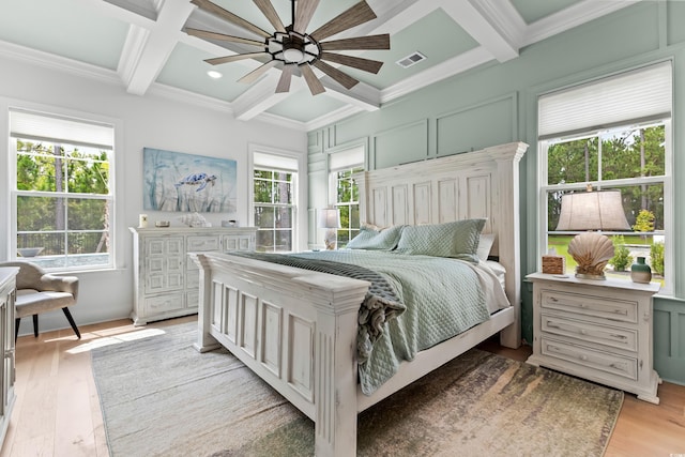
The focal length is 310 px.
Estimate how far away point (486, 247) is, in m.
2.959
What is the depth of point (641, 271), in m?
2.156
